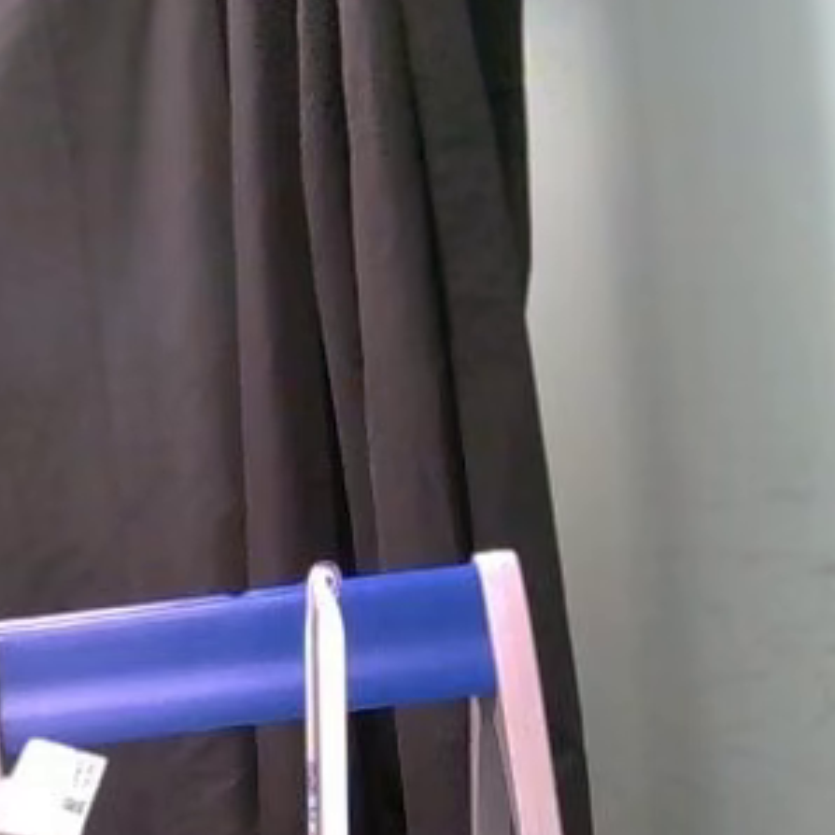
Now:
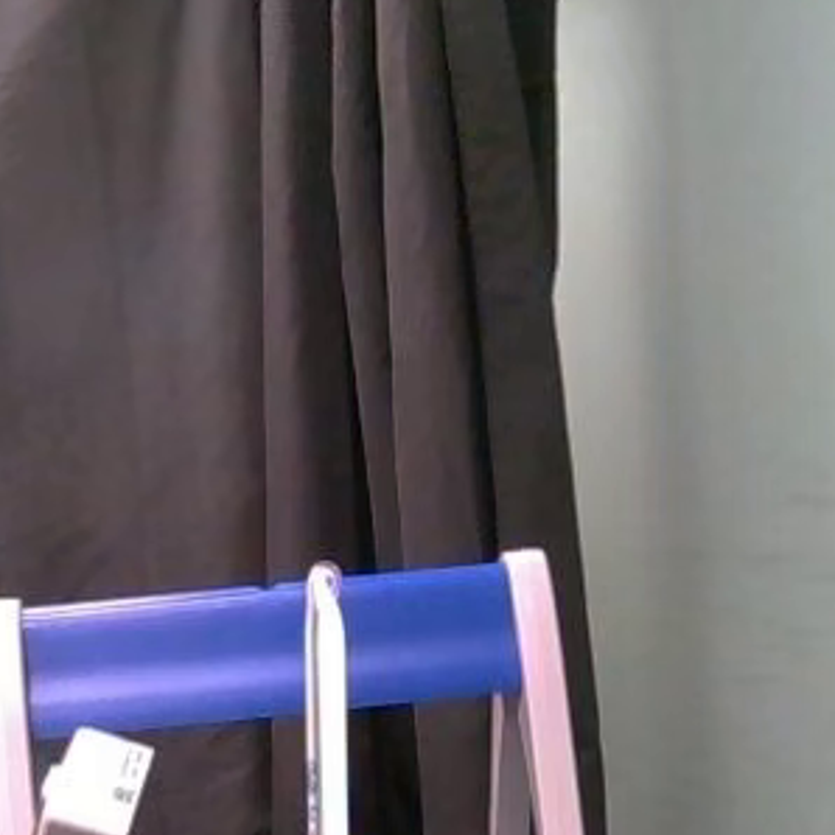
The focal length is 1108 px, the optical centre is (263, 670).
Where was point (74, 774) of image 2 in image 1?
[23, 786]
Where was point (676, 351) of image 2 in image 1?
[652, 351]
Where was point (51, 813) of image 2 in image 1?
[0, 827]
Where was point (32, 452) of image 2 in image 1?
[10, 468]
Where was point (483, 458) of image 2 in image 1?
[459, 461]
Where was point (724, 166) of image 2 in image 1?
[693, 165]
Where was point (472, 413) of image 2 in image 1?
[446, 416]
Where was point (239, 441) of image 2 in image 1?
[217, 451]
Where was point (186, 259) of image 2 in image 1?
[159, 271]
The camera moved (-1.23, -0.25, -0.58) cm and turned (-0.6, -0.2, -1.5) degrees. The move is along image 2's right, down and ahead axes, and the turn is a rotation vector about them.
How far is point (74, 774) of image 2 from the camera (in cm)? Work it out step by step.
Match in image 1: (23, 786)
Lens distortion: small
With the camera's turn undone = (23, 786) rotated by (0.6, 0.2, 1.5) degrees = (24, 768)
Parallax in x = 24 − 74 = -50 px
Pixels from centre = 24 − 263 = -239 px
Depth = (focal length × move right − pixels from centre × move ahead) ÷ parallax = (1108 × (-1.23) − (-239) × (-0.58)) ÷ (-50) = (-1362.84 − 138.62) ÷ (-50) = -1501.46 ÷ (-50) = 30.0 cm
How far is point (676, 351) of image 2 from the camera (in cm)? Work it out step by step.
Match in image 1: (652, 351)
Lens distortion: small
With the camera's turn undone = (652, 351) rotated by (0.6, 0.2, 1.5) degrees = (666, 348)
Parallax in x = 666 − 676 = -10 px
Pixels from centre = 666 − 263 = 403 px
Depth = (focal length × move right − pixels from centre × move ahead) ÷ parallax = (1108 × (-1.23) − 403 × (-0.58)) ÷ (-10) = (-1362.84 − (-233.74)) ÷ (-10) = -1129.1 ÷ (-10) = 112.9 cm
